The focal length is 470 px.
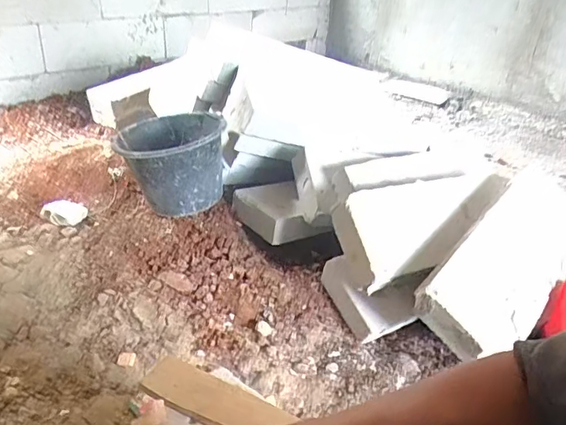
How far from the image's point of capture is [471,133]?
7.710 feet

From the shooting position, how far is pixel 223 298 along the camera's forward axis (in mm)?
1068

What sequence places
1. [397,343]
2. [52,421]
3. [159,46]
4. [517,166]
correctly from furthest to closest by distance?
[159,46]
[517,166]
[397,343]
[52,421]

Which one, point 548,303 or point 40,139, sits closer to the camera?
point 548,303

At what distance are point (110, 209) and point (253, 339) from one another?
61.5 cm

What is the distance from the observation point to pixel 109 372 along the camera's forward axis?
950 mm

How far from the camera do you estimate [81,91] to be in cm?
201.3

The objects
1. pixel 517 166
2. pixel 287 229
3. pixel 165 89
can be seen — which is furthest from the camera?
pixel 517 166

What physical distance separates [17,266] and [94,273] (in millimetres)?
199

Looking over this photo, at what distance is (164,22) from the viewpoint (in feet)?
7.373

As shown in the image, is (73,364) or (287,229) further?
(287,229)

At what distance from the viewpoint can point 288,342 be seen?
1021mm

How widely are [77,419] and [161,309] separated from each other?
0.878 feet

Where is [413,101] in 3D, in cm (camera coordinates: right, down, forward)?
(73.1, -62.3, 261.5)

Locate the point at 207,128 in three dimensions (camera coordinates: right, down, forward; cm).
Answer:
(-20.4, -22.7, 126.3)

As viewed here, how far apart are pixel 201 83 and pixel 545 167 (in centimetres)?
153.0

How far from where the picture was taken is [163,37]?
7.466 ft

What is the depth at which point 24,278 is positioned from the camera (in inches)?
43.33

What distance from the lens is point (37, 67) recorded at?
6.452ft

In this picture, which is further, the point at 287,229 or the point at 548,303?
the point at 287,229

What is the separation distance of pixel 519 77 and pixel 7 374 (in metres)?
2.708

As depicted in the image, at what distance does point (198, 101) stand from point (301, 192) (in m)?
0.447

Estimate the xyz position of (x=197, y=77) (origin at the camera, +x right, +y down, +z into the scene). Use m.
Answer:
(-0.243, -0.384, 1.324)
